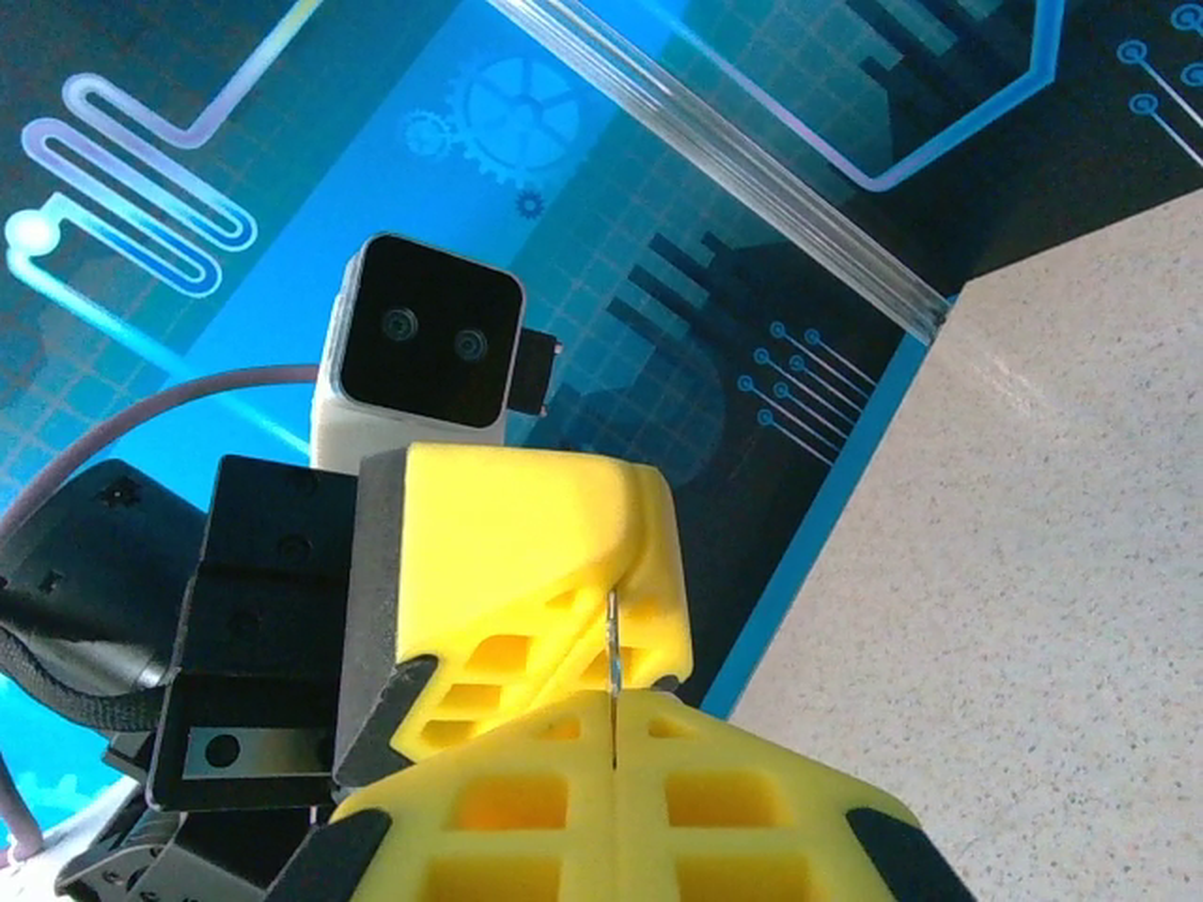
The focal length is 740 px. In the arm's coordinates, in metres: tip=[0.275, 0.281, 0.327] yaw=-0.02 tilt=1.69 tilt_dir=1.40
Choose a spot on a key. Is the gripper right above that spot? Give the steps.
Key: pixel (613, 643)
Spot straight below the gripper: below the picture
Error right in the picture ~ 0.006 m
Error up in the picture ~ 0.009 m
Picture right, in the arm's axes = (cos(yaw), sin(yaw)) = (cos(-0.02), sin(-0.02)) = (1.000, -0.020)
Picture up, in the arm's axes = (-sin(yaw), cos(yaw)) = (0.020, 1.000)
Move = error right * picture right + error up * picture up = 0.006 * (1.000, -0.020) + 0.009 * (0.020, 1.000) = (0.006, 0.009) m
Goal = tip + move = (0.275, 0.281) + (0.006, 0.009) = (0.281, 0.290) m
Length of the move = sqrt(0.006**2 + 0.009**2) = 0.011 m
Lined up (within 0.02 m)? 0.011 < 0.02, so yes
